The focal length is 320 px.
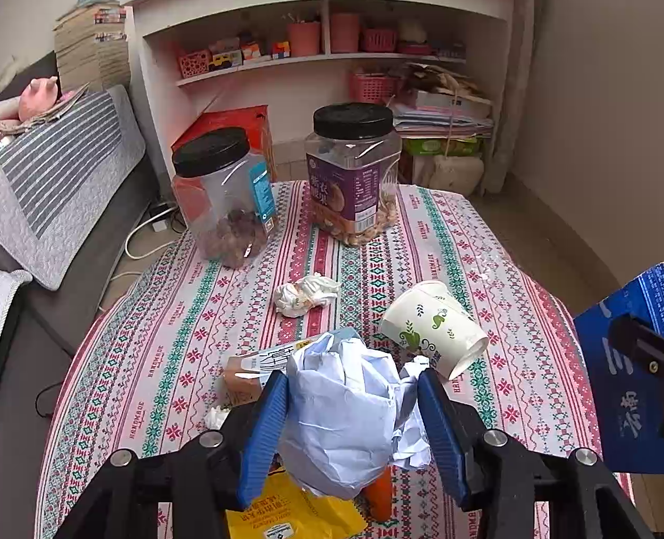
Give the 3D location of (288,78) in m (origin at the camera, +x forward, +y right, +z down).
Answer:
(1.026, -0.172, -0.714)

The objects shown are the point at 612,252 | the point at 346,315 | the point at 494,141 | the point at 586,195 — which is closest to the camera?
the point at 346,315

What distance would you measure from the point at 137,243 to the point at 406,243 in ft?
2.96

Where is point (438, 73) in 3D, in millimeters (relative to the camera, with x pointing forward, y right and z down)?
(777, 299, -591)

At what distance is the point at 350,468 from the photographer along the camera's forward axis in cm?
9.6

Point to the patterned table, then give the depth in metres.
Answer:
(489,246), 0.392 metres

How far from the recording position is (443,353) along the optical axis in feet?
0.81

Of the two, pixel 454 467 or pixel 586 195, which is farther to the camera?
pixel 586 195

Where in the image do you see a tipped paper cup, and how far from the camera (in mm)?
(433, 326), 261 mm

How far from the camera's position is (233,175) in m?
0.33

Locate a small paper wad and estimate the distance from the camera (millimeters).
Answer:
(305, 294), 325 millimeters

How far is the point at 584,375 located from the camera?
0.810 feet

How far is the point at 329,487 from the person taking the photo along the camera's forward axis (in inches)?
3.94

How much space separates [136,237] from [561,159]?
1362 mm

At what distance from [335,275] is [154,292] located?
258 mm

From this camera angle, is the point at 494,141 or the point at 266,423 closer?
the point at 266,423

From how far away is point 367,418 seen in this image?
0.10m

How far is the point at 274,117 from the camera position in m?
1.12

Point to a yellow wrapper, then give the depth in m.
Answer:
[288, 526], 0.179 m

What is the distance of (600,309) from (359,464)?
5.83 inches

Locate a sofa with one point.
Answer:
(48, 190)

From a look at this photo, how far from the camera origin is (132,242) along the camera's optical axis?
0.92 meters
